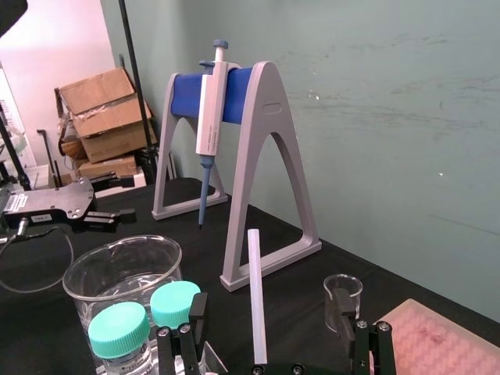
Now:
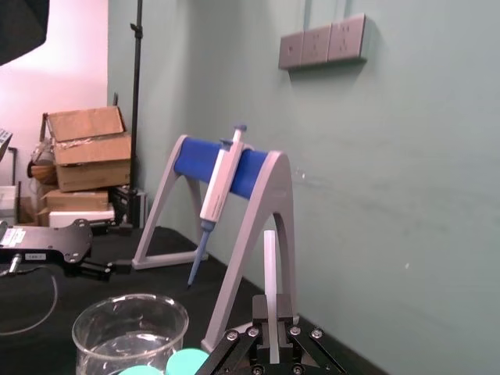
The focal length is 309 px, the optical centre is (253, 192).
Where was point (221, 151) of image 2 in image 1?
[204, 76]
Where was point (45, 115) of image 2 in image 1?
[57, 90]
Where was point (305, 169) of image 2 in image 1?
[318, 89]
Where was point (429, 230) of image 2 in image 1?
[464, 129]
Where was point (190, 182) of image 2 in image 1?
[192, 124]
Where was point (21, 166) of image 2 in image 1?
[53, 146]
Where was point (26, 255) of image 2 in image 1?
[32, 217]
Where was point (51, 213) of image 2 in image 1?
hidden
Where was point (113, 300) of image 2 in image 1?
[109, 246]
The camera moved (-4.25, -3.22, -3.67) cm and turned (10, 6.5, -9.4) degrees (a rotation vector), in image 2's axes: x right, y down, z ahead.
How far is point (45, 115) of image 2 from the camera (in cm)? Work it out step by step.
Match in image 1: (57, 90)
Lens distortion: small
With the camera's turn undone = (57, 90) rotated by (-10, -6.5, 9.4) degrees = (32, 108)
Disparity in x = 32 − 45 = -13 px
Pixels from centre = 32 − 253 = -221 px
Depth = (focal length × move right − pixels from centre × move ahead) ÷ disparity = (309 × (-4.25) − (-221) × (-3.67)) ÷ (-13) = (-1313.25 − 811.07) ÷ (-13) = -2124.32 ÷ (-13) = 163.4 cm
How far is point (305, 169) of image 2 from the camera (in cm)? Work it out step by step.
Match in image 1: (318, 89)
Lens distortion: small
With the camera's turn undone = (318, 89) rotated by (-10, -6.5, 9.4) degrees = (291, 156)
Disparity in x = 291 − 305 = -14 px
Pixels from centre = 291 − 253 = 38 px
Depth = (focal length × move right − pixels from centre × move ahead) ÷ disparity = (309 × (-4.25) − 38 × (-3.67)) ÷ (-14) = (-1313.25 − (-139.46)) ÷ (-14) = -1173.79 ÷ (-14) = 83.8 cm
